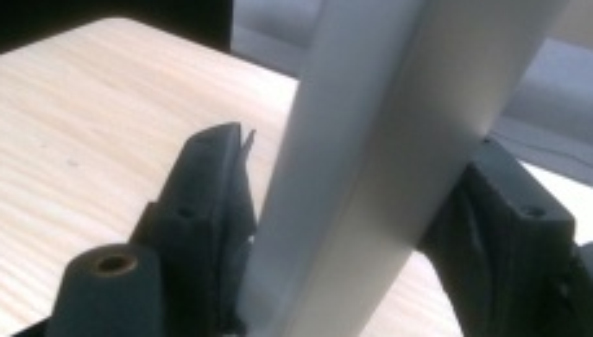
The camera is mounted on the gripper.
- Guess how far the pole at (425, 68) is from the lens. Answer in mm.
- The camera is 54 mm from the pole at (425, 68).
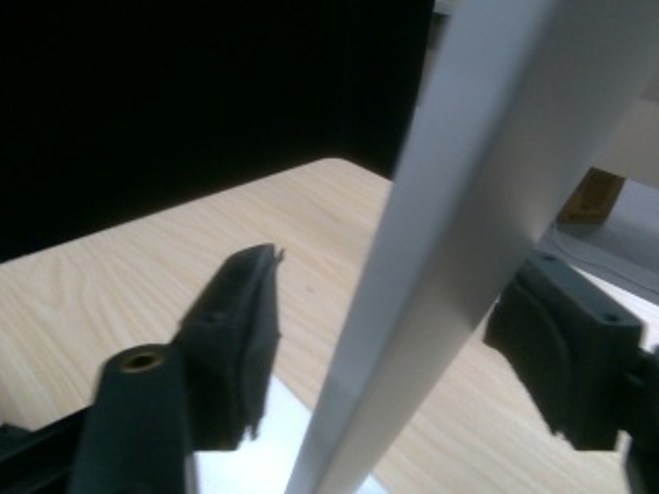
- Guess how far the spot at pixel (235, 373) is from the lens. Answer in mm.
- The camera is 72 mm from the spot at pixel (235, 373).
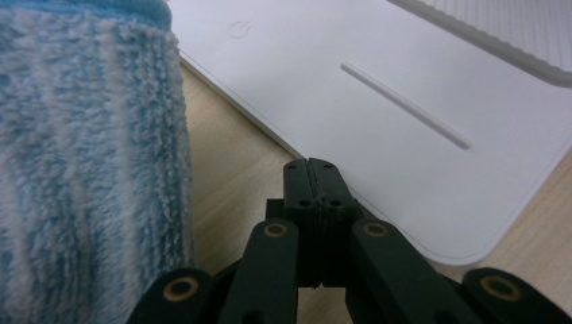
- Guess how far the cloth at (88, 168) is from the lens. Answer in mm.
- The camera is 69 mm from the cloth at (88, 168).
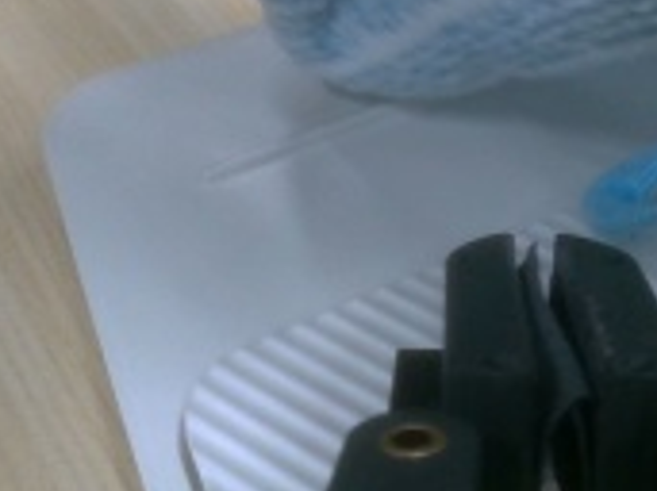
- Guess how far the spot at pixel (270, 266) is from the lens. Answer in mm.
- The camera is 142 mm from the spot at pixel (270, 266).
